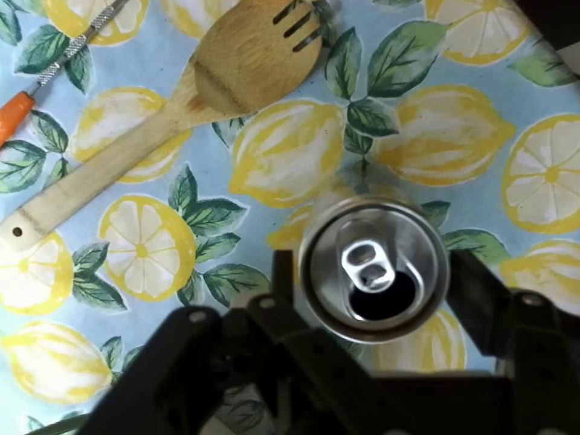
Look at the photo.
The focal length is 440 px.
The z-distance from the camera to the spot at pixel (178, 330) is 109 millimeters.
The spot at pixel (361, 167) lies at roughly 305 millimeters from the camera.
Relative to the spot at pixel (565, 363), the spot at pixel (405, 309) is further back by 76 millimeters.
